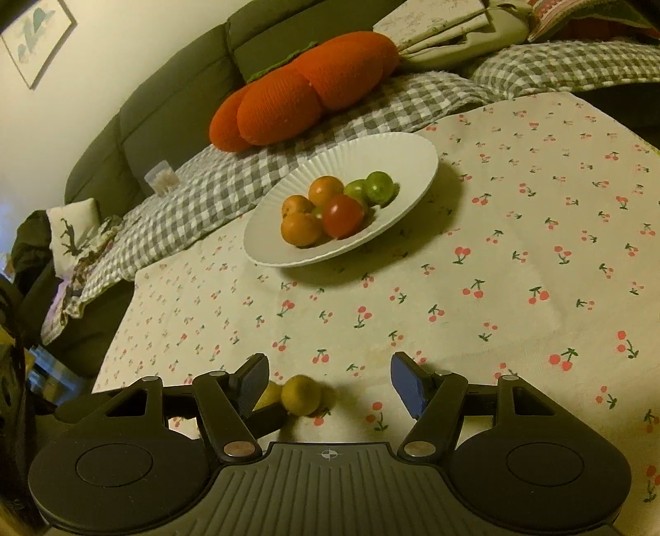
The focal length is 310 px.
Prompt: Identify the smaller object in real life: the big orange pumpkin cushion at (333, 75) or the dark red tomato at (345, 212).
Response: dark red tomato

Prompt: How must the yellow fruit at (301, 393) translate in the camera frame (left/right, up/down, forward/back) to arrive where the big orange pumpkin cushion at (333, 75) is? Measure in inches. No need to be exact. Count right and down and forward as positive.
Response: [+1, -14, +7]

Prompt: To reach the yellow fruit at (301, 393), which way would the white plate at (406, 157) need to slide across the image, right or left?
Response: left

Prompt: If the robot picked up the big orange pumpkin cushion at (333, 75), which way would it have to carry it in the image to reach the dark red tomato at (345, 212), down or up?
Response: down

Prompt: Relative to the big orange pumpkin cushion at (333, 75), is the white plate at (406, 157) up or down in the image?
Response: down

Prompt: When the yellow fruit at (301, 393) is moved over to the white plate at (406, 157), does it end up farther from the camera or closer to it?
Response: farther

